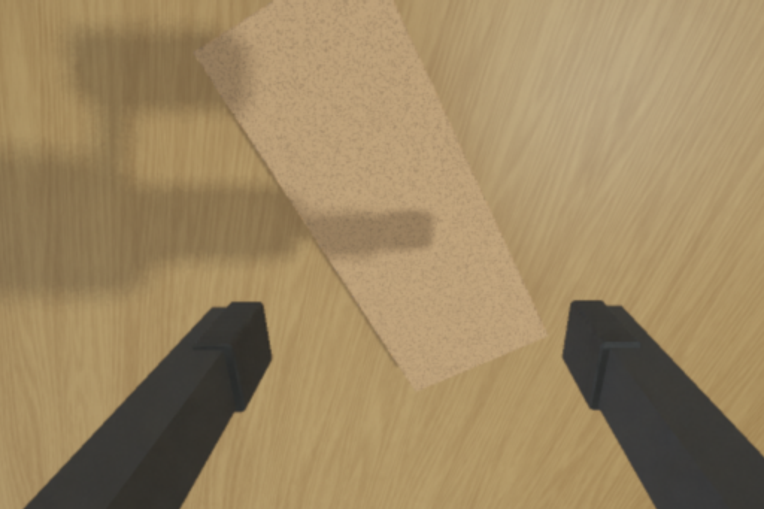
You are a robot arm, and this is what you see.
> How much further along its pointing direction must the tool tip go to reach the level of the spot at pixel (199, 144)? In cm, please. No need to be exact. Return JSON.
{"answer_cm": 14}
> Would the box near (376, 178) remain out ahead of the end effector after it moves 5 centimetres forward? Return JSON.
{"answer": true}
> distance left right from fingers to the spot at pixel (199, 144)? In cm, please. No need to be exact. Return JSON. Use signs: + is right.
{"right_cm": -12}
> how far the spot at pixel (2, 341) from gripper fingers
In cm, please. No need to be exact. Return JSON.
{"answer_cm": 33}
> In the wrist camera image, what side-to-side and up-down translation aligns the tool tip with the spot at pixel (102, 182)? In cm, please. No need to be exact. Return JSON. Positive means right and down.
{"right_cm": -18, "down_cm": -2}
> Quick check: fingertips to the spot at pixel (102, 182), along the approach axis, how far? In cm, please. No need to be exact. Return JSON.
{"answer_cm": 14}
